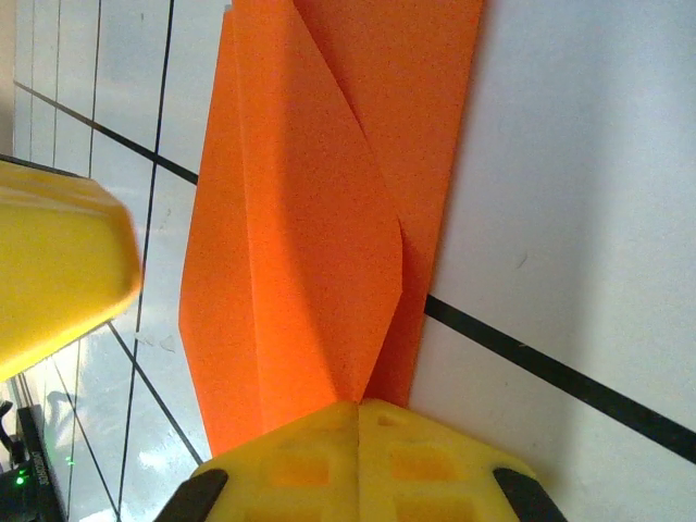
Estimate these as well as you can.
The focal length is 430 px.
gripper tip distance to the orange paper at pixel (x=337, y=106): 69 millimeters
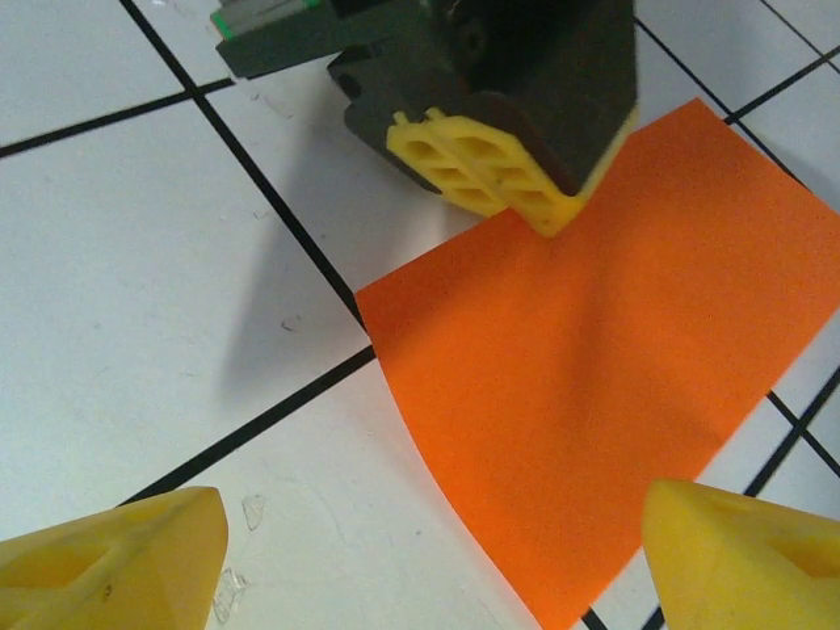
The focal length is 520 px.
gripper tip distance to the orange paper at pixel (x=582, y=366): 77 millimeters
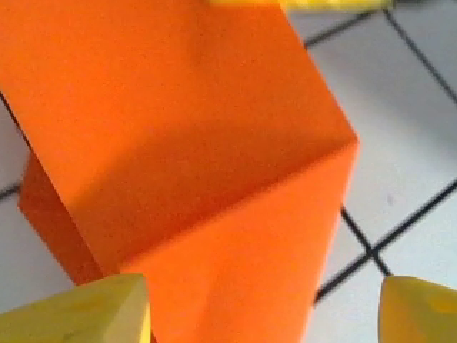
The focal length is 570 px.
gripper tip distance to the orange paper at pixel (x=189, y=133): 98 millimeters
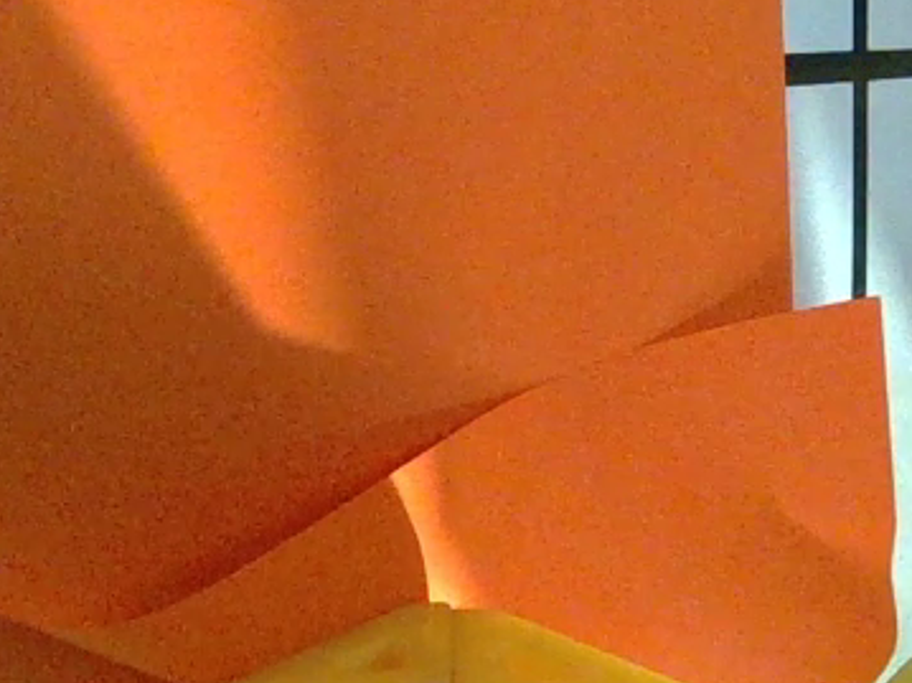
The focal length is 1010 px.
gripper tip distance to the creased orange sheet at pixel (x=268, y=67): 56 millimeters
